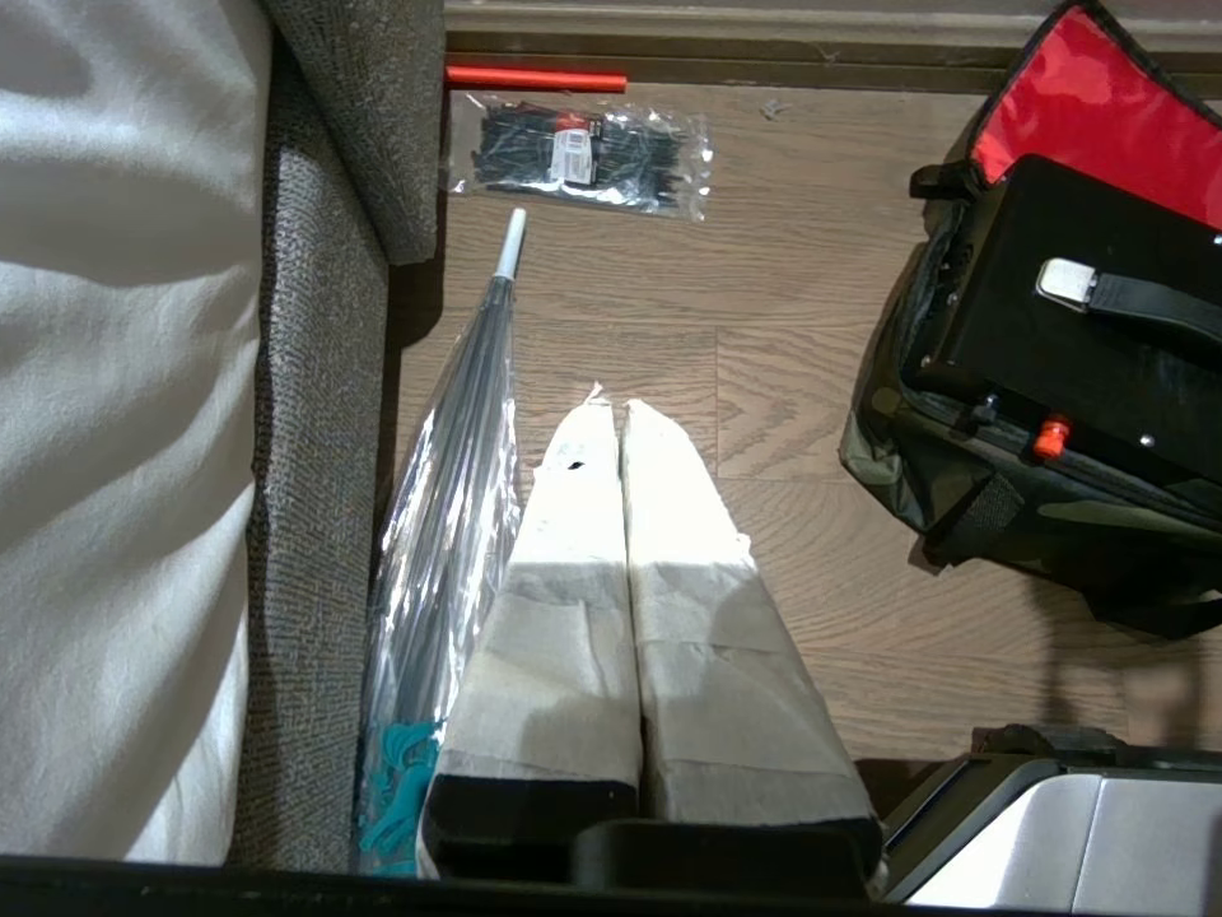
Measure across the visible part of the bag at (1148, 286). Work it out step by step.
Physical span ≈ 42.6 cm
Edge pixels: (1069, 589), (1198, 100)
Span in pixels = √((1198 − 1069)² + (589 − 100)²) = 506 px
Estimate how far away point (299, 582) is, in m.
0.39
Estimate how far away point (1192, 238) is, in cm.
54.7
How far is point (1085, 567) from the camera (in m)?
0.62
